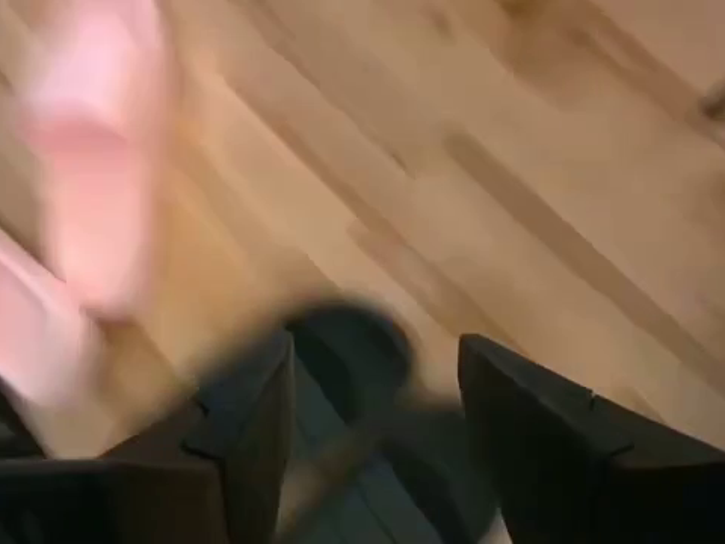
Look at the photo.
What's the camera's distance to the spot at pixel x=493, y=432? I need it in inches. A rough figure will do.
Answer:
around 4 inches
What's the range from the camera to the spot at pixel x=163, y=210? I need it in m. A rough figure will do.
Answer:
around 0.40 meters
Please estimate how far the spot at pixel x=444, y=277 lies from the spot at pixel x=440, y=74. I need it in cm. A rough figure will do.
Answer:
around 15 centimeters
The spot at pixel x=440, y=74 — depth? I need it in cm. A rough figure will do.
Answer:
around 38 centimeters
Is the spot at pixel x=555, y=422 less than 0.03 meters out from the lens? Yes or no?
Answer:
no
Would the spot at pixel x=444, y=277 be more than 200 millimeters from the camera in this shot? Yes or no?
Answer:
yes
